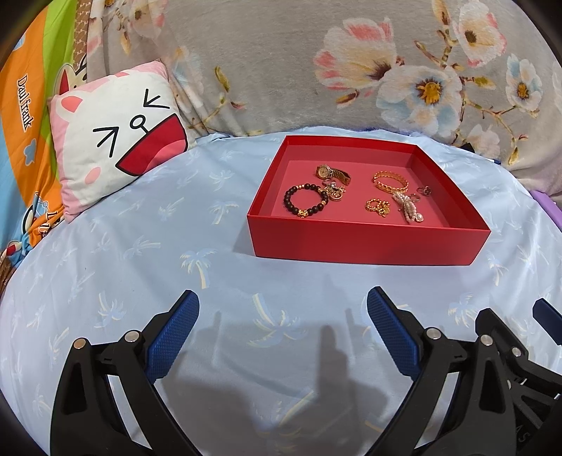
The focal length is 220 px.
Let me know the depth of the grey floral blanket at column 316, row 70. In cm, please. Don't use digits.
thirty-seven centimetres

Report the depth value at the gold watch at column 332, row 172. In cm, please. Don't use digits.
thirty-two centimetres

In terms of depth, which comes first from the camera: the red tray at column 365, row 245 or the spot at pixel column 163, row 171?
the red tray at column 365, row 245

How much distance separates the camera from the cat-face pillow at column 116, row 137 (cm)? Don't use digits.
thirty-two centimetres

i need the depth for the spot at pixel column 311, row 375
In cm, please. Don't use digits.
twelve centimetres

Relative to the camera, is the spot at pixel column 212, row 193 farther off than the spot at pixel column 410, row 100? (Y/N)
N

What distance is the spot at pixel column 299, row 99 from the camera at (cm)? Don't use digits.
forty-three centimetres

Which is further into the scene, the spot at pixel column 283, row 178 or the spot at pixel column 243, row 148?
the spot at pixel column 243, row 148

